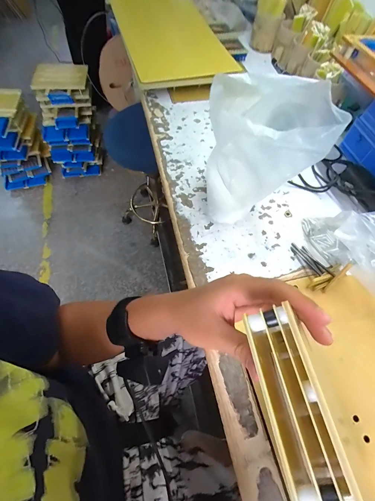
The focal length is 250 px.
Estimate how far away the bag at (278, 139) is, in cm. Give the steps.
Opposite edges: (238, 74), (237, 220)
Real span ≈ 26.5 cm
Apparent span = √((238 - 237)² + (220 - 74)²) = 146 px
Distance = focal length · real span / apparent span = 250 · 26.5 / 146 = 45.4 cm
